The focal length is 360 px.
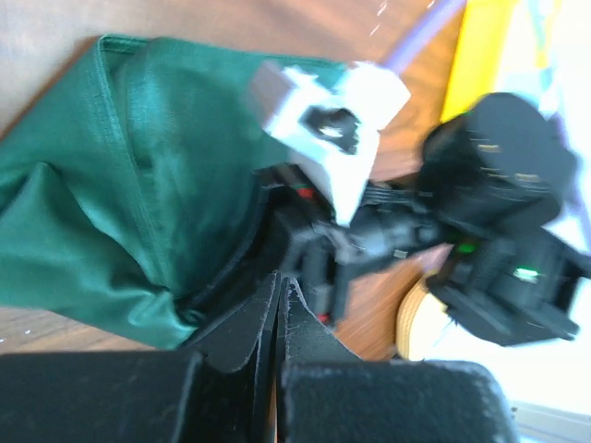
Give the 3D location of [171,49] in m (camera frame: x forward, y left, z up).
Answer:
(0.187, 0.068, 0.092)

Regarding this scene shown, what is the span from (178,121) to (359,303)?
31.3 cm

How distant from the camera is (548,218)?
182 millimetres

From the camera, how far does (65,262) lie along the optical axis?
163 millimetres

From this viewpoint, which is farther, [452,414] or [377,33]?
[377,33]

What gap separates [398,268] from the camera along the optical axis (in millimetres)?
498

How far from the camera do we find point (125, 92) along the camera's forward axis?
17.6 centimetres

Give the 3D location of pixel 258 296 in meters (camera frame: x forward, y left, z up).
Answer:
(0.116, 0.014, -0.023)

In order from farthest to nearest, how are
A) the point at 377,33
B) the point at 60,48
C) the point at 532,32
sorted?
the point at 532,32 > the point at 377,33 > the point at 60,48

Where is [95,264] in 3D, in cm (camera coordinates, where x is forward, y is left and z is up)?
(17.2, 9.9, -1.9)

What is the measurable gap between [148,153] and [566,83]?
28.57 inches

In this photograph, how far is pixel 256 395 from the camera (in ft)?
0.200

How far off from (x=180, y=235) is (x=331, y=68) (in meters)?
0.177

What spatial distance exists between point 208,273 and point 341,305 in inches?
3.69

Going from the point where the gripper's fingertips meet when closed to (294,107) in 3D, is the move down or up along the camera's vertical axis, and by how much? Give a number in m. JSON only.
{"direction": "up", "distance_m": 0.072}

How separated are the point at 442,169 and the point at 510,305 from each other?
0.097 meters

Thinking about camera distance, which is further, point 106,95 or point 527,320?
point 527,320

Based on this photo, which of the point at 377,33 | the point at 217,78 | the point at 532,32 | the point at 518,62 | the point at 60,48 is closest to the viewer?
the point at 60,48

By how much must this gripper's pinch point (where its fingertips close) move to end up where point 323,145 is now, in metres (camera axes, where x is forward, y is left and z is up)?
(0.007, -0.018, 0.059)

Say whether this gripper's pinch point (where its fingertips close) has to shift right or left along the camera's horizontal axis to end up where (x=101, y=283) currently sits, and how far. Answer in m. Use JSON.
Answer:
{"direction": "left", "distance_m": 0.089}

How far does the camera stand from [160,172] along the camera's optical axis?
201mm

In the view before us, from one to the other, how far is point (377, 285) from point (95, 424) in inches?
17.70

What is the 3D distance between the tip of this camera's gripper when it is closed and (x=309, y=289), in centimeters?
5.2

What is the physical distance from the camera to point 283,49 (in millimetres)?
244

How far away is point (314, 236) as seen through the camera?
0.174 metres

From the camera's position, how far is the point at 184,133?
0.676 feet
